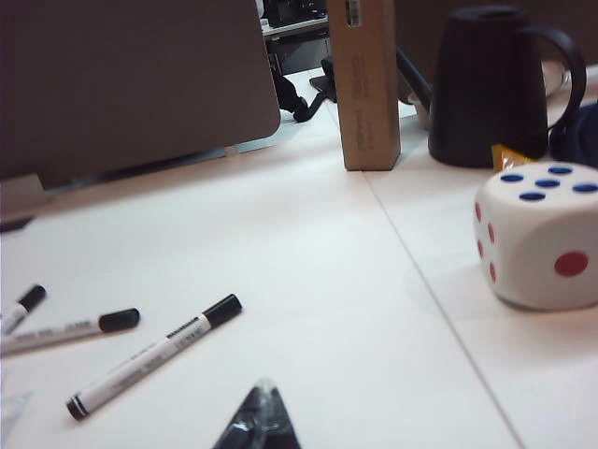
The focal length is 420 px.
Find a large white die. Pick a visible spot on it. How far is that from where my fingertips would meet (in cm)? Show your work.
Where the fingertips would meet: pixel (264, 388), depth ≈ 9.6 cm
Large white die: pixel (536, 234), depth ≈ 27.2 cm
Forward = object depth − fingertip depth = 27.2 − 9.6 = 17.6 cm
Right of the fingertips ≈ 15.7 cm
Down from the fingertips ≈ -3.0 cm
Distance = √(forward² + right² + down²) = √(17.6² + 15.7² + (-3.0)²) = 23.8 cm
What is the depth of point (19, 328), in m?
0.420
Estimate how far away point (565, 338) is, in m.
0.278
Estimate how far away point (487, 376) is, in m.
0.265
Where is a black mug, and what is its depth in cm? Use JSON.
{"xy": [490, 84], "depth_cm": 49.7}
